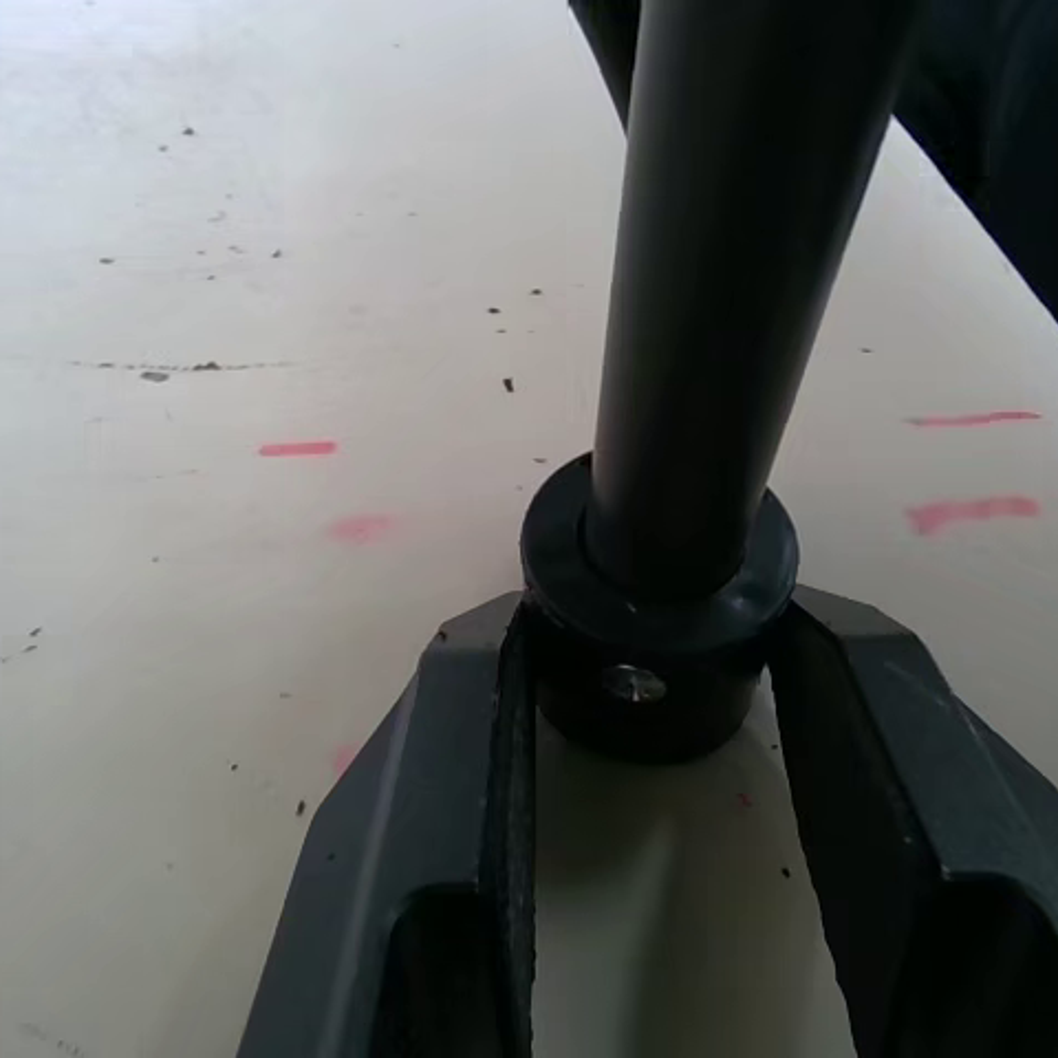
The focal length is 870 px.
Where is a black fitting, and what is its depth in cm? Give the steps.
Pixel: (646, 677)
Edges: (530, 593), (764, 639)
Size in pixels = √((764 - 530)² + (639 - 593)²) = 238 px
Real size ≈ 2.3 cm
Distance from the camera = focal length · real size / size in pixels = 870 · 2.3 / 238 = 8.4 cm
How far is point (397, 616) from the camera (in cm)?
11.2
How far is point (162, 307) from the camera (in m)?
0.154
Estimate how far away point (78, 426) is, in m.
0.133
